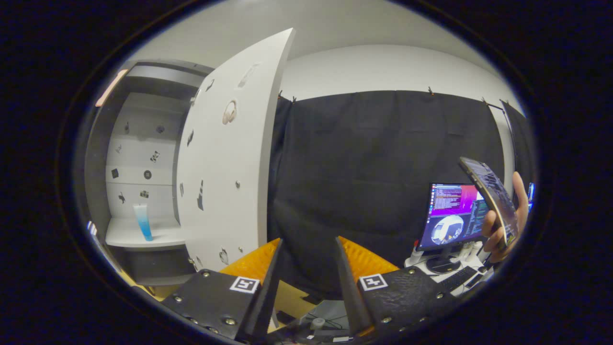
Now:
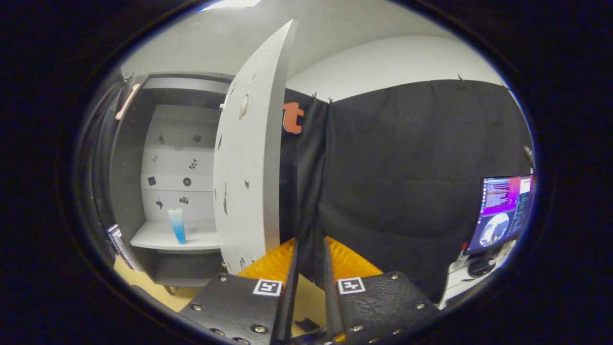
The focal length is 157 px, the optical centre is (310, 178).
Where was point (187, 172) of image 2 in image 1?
[147, 164]
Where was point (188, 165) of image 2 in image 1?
[150, 157]
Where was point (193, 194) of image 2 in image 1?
[153, 187]
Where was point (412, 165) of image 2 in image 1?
[365, 166]
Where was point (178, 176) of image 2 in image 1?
[139, 168]
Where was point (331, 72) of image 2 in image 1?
[301, 71]
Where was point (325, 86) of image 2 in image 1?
[291, 85]
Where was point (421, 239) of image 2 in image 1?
[374, 235]
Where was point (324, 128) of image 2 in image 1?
[284, 126]
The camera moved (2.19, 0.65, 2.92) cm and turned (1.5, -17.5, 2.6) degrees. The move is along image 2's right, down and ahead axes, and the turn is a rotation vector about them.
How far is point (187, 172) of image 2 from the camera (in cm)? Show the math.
In image 1: (147, 164)
Lens distortion: too large to triangulate
Depth ≈ 53.4 cm
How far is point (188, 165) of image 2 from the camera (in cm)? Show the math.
In image 1: (150, 157)
Lens distortion: too large to triangulate
Depth ≈ 54.1 cm
